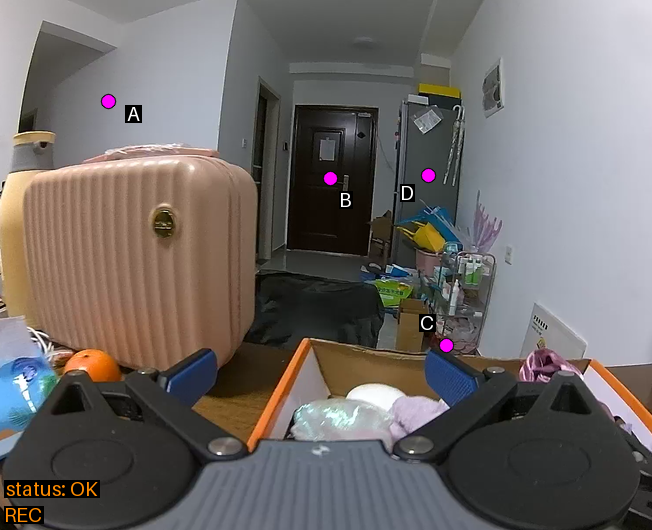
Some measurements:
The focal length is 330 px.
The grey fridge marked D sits 2.68 metres from the camera.
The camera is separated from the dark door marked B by 4.54 metres.
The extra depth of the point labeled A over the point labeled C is 0.48 metres.
